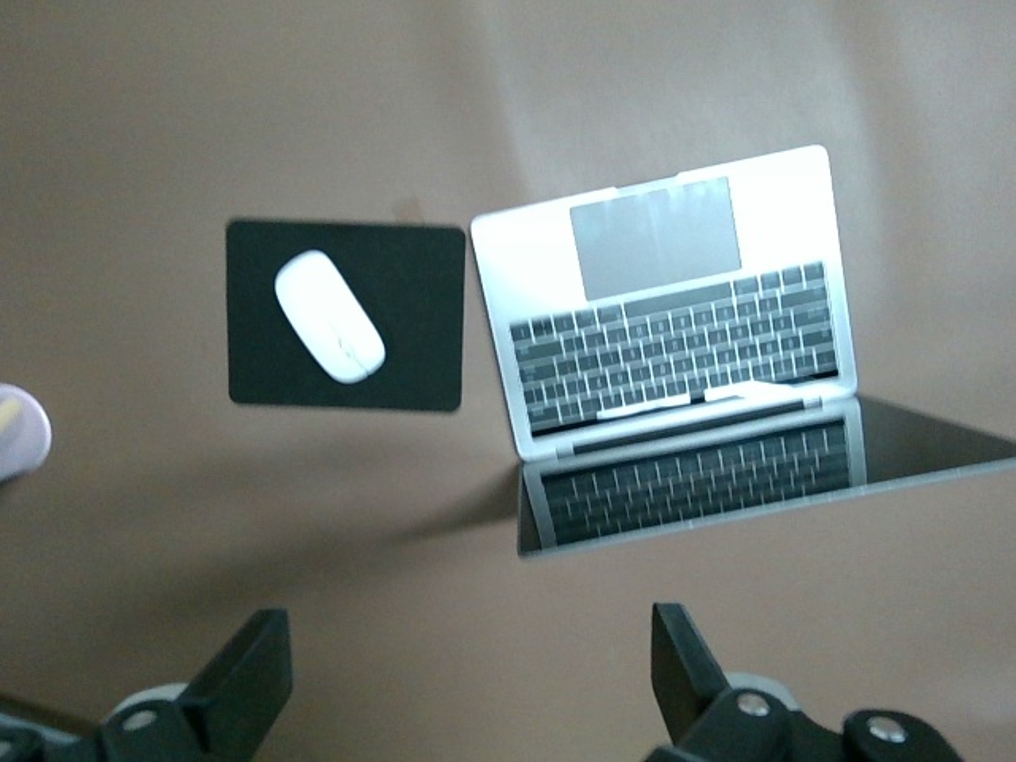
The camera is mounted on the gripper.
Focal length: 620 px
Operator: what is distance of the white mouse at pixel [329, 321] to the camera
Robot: Roughly 51.0 cm.
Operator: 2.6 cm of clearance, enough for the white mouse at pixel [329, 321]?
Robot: No.
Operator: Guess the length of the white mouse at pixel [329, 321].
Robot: Roughly 11.4 cm.
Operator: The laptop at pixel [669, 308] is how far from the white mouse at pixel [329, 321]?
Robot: Roughly 28.5 cm.
